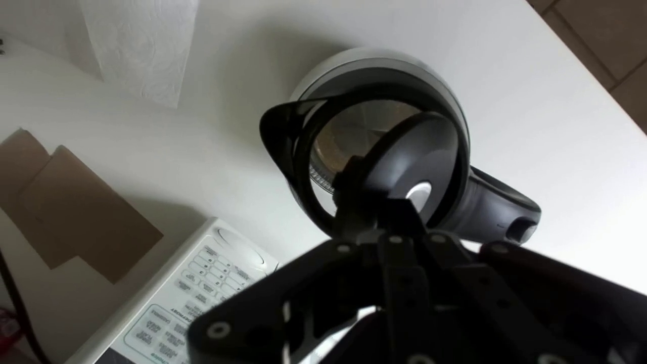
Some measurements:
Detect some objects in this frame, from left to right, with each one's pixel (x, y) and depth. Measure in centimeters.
red object: [10, 330]; 50.4 cm
brown paper: [22, 156]; 46.3 cm
black cable: [22, 318]; 52.2 cm
brown paper: [73, 203]; 47.5 cm
white paper towel: [142, 47]; 40.6 cm
black electric kettle: [387, 110]; 22.1 cm

